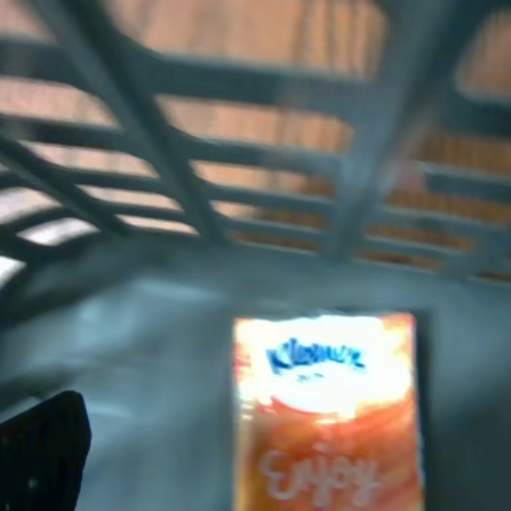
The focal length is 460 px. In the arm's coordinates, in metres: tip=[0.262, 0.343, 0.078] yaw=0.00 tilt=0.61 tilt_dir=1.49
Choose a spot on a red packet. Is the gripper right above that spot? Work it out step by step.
Red packet: at (325, 413)
Going straight down, the gripper lands at: (294, 396)
Offset right in the image ≈ 0.008 m
Offset up in the image ≈ -0.005 m
Image right, in the arm's axes = (cos(yaw), sin(yaw)) = (cos(0.00), sin(0.00)) = (1.000, 0.000)
Image up, in the arm's axes = (-sin(yaw), cos(yaw)) = (0.000, 1.000)
Move = offset right * image right + offset up * image up = 0.008 * (1.000, 0.000) + (-0.005) * (0.000, 1.000) = (0.008, -0.005) m
New position = tip + move = (0.262, 0.343) + (0.008, -0.005) = (0.270, 0.338) m
Distance to move = sqrt(0.008^2 + (-0.005)^2) = 0.009 m
Lined up (within 0.02 m)? 0.009 < 0.02, so yes
